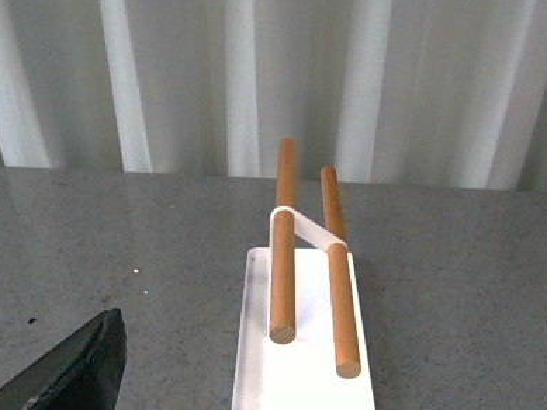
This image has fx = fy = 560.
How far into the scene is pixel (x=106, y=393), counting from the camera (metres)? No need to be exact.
It's roughly 0.09 m from the lens.
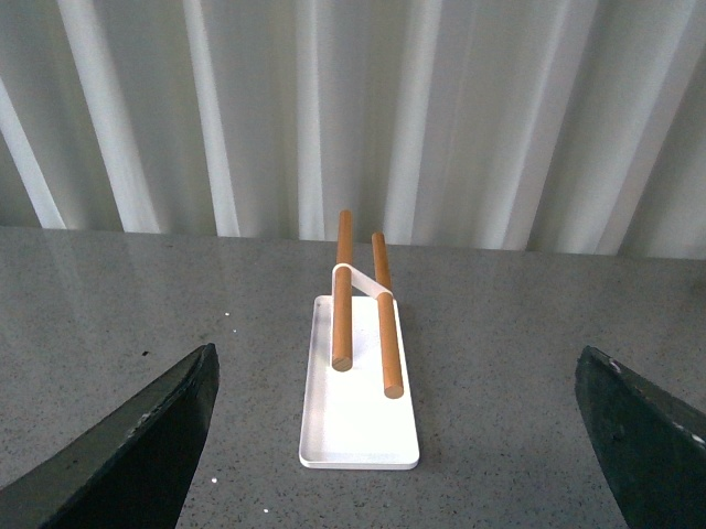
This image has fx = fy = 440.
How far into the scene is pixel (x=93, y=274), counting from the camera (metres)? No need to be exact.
It's roughly 0.63 m from the lens.
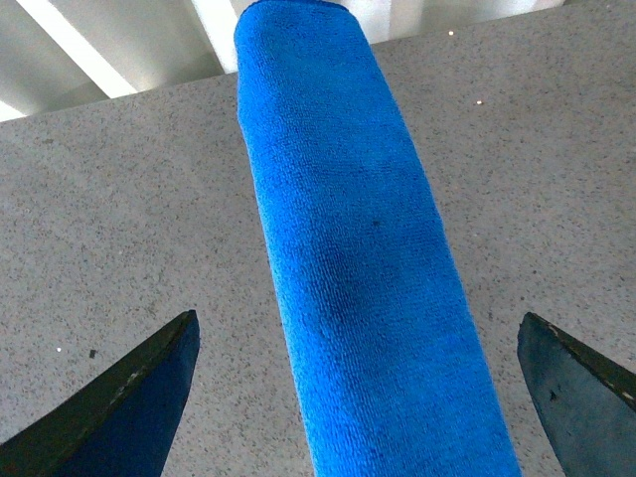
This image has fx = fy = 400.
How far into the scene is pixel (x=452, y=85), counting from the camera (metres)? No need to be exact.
It's roughly 0.41 m from the lens.
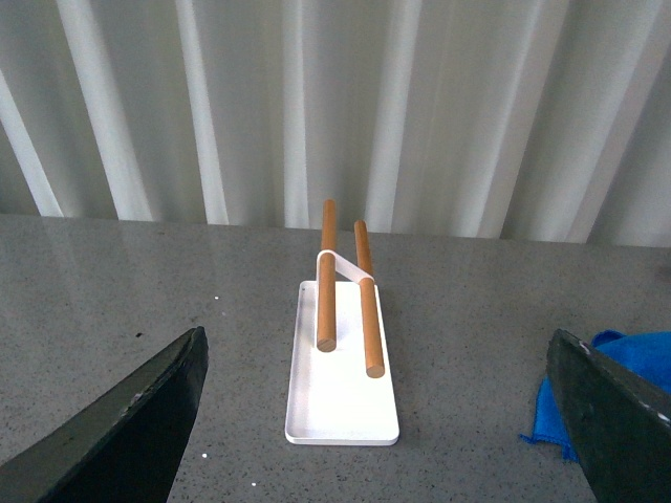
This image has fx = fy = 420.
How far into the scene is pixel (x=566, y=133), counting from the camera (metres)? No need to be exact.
It's roughly 0.66 m from the lens.
